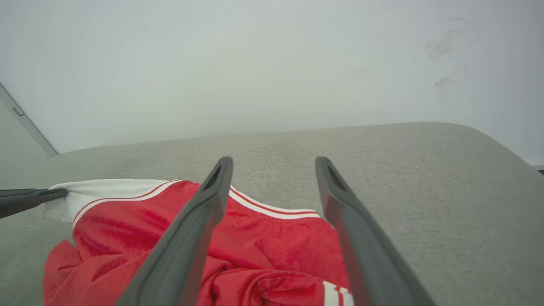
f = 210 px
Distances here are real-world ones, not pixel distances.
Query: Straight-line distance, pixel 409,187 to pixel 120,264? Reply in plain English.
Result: Approximately 34.5 cm.
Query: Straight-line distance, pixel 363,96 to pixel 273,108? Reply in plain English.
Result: Approximately 25.4 cm.
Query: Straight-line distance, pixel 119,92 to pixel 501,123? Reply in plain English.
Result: Approximately 116.0 cm.
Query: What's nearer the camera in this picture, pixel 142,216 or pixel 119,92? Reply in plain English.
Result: Pixel 142,216 is in front.
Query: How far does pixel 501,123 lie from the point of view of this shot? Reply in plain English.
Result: Pixel 501,123 sits about 56.7 cm away.
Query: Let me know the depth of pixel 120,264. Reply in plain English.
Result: 19.0 cm from the camera.
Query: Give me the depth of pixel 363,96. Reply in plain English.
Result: About 57.4 cm from the camera.
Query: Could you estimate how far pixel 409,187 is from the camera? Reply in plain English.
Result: Its depth is about 27.5 cm.
